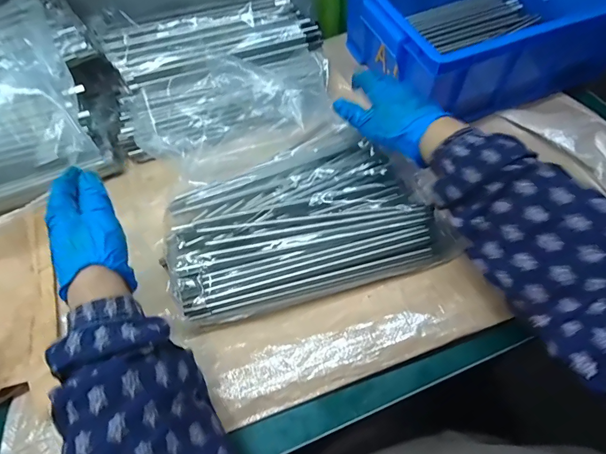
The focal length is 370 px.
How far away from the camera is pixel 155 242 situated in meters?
0.46

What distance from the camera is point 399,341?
37.2 cm

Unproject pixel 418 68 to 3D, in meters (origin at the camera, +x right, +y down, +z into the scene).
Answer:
(0.147, -0.201, 0.482)

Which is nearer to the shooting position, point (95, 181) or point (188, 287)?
point (95, 181)

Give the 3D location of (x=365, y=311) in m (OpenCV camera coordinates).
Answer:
(0.066, 0.091, 0.395)

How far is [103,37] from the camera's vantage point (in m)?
0.52

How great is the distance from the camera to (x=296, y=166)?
0.47 meters

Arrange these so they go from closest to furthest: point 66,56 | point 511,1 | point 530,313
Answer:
point 530,313
point 66,56
point 511,1

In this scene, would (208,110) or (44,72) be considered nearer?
(44,72)

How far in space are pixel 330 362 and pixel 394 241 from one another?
148 mm

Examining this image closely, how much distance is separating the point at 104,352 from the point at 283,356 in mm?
167

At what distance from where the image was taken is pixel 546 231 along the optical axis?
30.4cm

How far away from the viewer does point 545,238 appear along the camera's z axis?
30.4 centimetres

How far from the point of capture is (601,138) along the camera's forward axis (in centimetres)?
48.9

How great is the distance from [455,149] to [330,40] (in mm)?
435

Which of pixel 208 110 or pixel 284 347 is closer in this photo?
pixel 284 347

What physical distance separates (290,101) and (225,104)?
0.315 ft

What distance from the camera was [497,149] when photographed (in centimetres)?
33.9

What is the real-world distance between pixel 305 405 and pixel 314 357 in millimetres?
44

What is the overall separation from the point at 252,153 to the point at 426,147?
238 millimetres

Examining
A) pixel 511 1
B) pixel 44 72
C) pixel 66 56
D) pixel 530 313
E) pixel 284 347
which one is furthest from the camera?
pixel 511 1

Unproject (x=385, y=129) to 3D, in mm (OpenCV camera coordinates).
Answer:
(87, -102, 398)

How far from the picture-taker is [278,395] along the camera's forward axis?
35.4cm
